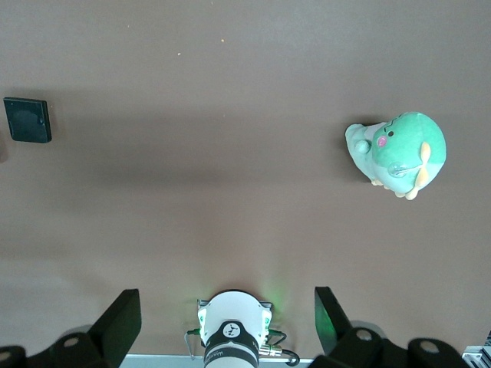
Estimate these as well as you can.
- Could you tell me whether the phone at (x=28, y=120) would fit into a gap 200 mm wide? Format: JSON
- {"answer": true}
